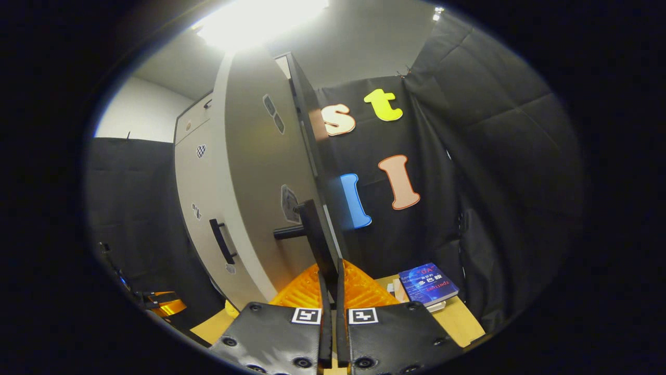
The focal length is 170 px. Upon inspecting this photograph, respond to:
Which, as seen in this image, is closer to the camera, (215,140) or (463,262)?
(215,140)

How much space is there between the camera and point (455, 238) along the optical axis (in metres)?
0.742

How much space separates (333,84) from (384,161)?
25.78 inches

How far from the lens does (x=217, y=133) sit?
10.3 cm

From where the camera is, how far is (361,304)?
0.076 m

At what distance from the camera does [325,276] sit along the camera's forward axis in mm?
114

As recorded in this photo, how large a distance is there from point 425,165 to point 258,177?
884 mm

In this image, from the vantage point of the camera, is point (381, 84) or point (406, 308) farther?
point (381, 84)

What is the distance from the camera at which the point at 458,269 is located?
653 mm

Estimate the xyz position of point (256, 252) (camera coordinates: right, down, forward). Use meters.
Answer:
(-0.058, 0.052, 0.109)

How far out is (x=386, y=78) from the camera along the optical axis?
83.0 cm

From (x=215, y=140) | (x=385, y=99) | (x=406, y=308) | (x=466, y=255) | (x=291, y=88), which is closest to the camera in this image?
(x=406, y=308)

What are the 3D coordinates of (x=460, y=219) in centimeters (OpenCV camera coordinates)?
(70.5, 17.3, 72.7)

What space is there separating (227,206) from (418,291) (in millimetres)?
617

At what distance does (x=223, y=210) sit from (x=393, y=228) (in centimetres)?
82.7

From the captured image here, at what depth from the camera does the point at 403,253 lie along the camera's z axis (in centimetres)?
80.9

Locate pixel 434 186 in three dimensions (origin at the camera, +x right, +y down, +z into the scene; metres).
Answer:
(0.548, -0.030, 0.796)

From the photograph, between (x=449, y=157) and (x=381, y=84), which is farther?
(x=381, y=84)

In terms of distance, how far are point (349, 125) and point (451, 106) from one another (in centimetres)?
54.3

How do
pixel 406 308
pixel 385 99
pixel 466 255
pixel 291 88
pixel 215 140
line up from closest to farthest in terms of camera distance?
pixel 406 308 → pixel 215 140 → pixel 291 88 → pixel 466 255 → pixel 385 99

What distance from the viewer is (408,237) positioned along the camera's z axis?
2.650 ft

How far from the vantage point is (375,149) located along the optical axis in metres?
0.820

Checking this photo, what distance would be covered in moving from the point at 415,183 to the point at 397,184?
107 millimetres
